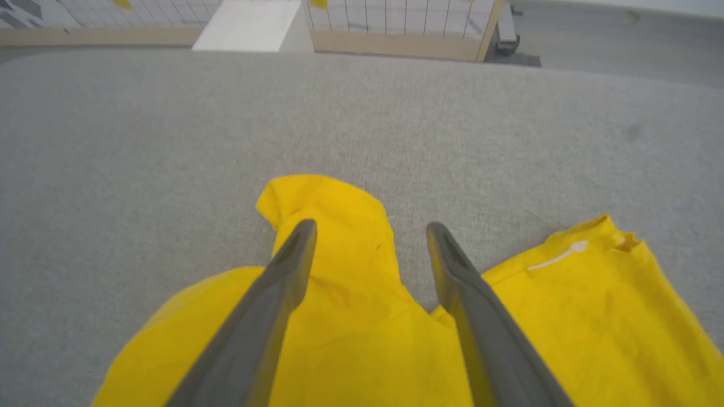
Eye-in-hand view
Comparing the neck hem at column 559, row 250 and pixel column 341, row 65, the more distant object is pixel column 341, row 65.
The depth of pixel column 406, row 149 is 21 cm.
Depth comparison of pixel column 309, row 124 and pixel column 462, row 244: the farther is pixel column 309, row 124.
The depth at pixel column 235, row 66 is 27 cm.
Pixel column 357, row 184 is at a depth of 20 cm.
distance from pixel column 357, row 184 to the neck hem at column 559, row 250 is roughly 13 cm
The camera is separated from pixel column 374, row 124 by 22 cm.
